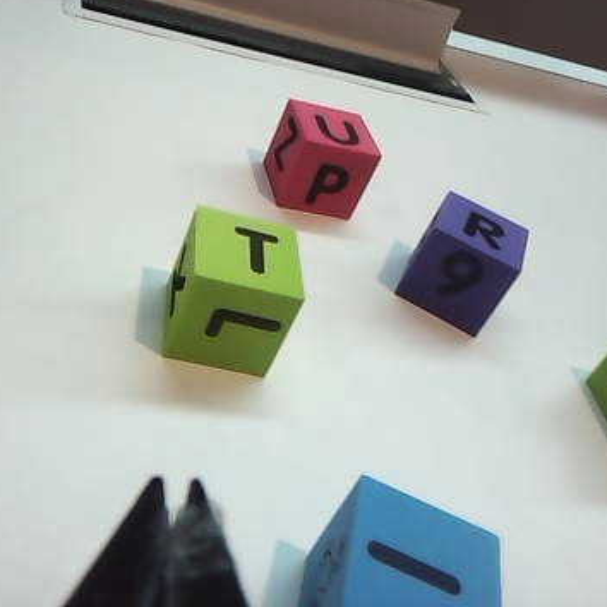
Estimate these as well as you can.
- end effector aim correction toward the blue block near (x=390, y=551): 2.1 inches to the right, 5.3 inches down
